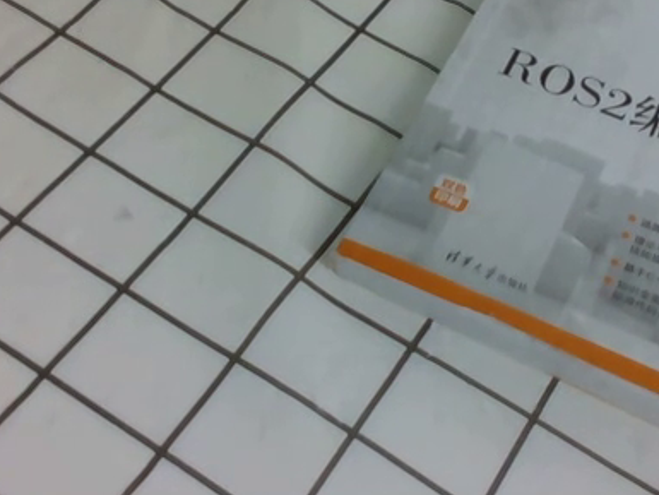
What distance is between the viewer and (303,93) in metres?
0.42

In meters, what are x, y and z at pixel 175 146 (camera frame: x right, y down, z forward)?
(-0.060, -0.039, 0.403)

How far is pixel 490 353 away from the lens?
14.43 inches

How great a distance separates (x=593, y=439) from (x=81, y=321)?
0.594 ft

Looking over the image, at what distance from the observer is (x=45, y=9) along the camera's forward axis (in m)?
0.43

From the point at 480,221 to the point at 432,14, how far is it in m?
0.12

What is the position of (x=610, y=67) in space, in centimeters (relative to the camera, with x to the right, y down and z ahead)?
(11.7, -7.5, 42.6)

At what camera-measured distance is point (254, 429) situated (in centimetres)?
34.3

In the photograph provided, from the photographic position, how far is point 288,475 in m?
0.34

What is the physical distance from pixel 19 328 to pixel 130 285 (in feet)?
0.13

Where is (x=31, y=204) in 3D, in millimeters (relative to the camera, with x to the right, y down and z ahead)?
(-109, -16, 383)

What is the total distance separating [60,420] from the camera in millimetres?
340

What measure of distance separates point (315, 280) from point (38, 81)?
14.0cm

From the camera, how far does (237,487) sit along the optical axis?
13.08 inches

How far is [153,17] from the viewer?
0.44 meters

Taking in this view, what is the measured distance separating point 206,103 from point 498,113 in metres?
0.12

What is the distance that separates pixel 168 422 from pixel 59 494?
4.0cm

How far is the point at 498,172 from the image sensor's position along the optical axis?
15.43 inches
